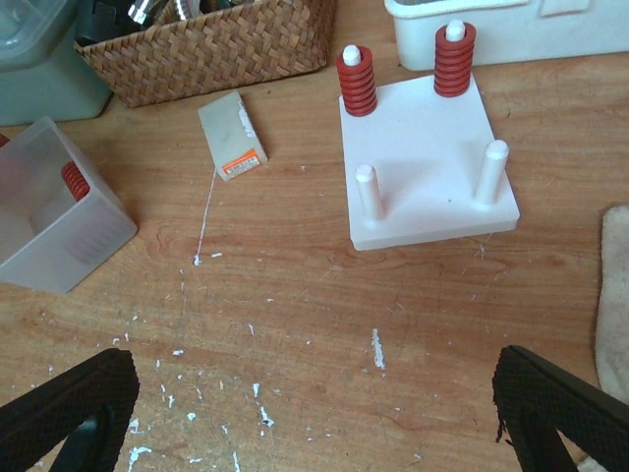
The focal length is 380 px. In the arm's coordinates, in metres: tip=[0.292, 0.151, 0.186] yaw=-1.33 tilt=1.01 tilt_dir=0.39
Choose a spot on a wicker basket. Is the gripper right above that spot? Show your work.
Wicker basket: pixel (265, 39)
Where the gripper would land: (381, 420)
Offset right in the picture ≈ -0.075 m
Offset up in the picture ≈ 0.325 m
Picture right, in the arm's axes = (cos(yaw), sin(yaw)) = (cos(-1.33), sin(-1.33)) = (0.238, -0.971)
Picture up, in the arm's axes = (-sin(yaw), cos(yaw)) = (0.971, 0.238)
Move = offset right * picture right + offset up * picture up = -0.075 * (0.238, -0.971) + 0.325 * (0.971, 0.238) = (0.298, 0.150) m
Target = tip + move = (0.292, 0.151) + (0.298, 0.150) = (0.590, 0.301) m
Distance to move = sqrt(0.298^2 + 0.150^2) = 0.334 m
Lined up (within 0.02 m)? 0.334 >= 0.02, so no
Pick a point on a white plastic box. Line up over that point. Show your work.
White plastic box: pixel (55, 236)
Where the gripper would land: (381, 420)
Offset right in the picture ≈ -0.244 m
Offset up in the picture ≈ 0.132 m
Picture right, in the arm's axes = (cos(yaw), sin(yaw)) = (cos(-1.33), sin(-1.33)) = (0.238, -0.971)
Picture up, in the arm's axes = (-sin(yaw), cos(yaw)) = (0.971, 0.238)
Move = offset right * picture right + offset up * picture up = -0.244 * (0.238, -0.971) + 0.132 * (0.971, 0.238) = (0.070, 0.268) m
Target = tip + move = (0.292, 0.151) + (0.070, 0.268) = (0.362, 0.419) m
Distance to move = sqrt(0.070^2 + 0.268^2) = 0.277 m
Already lined up (within 0.02 m)? 0.277 >= 0.02, so no
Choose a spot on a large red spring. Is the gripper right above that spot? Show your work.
Large red spring: pixel (455, 54)
Where the gripper would land: (381, 420)
Offset right in the picture ≈ 0.085 m
Offset up in the picture ≈ 0.246 m
Picture right, in the arm's axes = (cos(yaw), sin(yaw)) = (cos(-1.33), sin(-1.33)) = (0.238, -0.971)
Picture up, in the arm's axes = (-sin(yaw), cos(yaw)) = (0.971, 0.238)
Move = offset right * picture right + offset up * picture up = 0.085 * (0.238, -0.971) + 0.246 * (0.971, 0.238) = (0.259, -0.024) m
Target = tip + move = (0.292, 0.151) + (0.259, -0.024) = (0.551, 0.127) m
Distance to move = sqrt(0.259^2 + (-0.024)^2) = 0.260 m
Lined up (within 0.02 m)? 0.260 >= 0.02, so no
